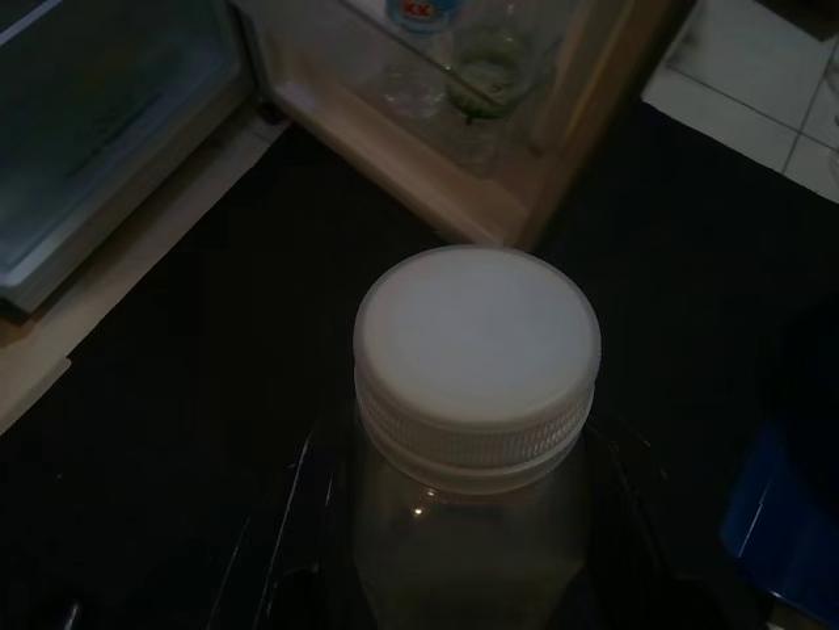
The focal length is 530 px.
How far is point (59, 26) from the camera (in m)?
0.33
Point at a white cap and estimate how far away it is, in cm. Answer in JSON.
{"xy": [479, 340], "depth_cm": 7.5}
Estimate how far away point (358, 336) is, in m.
0.08
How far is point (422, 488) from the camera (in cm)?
7.6
